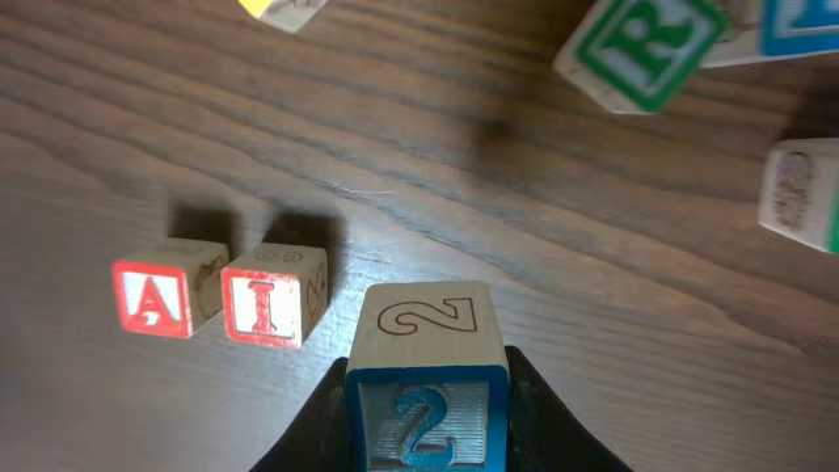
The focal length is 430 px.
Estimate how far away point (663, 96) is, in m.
0.12
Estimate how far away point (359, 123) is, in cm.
16.0
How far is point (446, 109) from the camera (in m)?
0.15
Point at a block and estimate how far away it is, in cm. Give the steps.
Location: (426, 369)
Opposite edges: (346, 375), (507, 377)
Size in pixels = sqrt((507 - 346)^2 + (377 - 375)^2) = 161 px
Actual size ≈ 2.9 cm
Depth = focal length * actual size / size in pixels = 430 * 2.9 / 161 = 7.7 cm
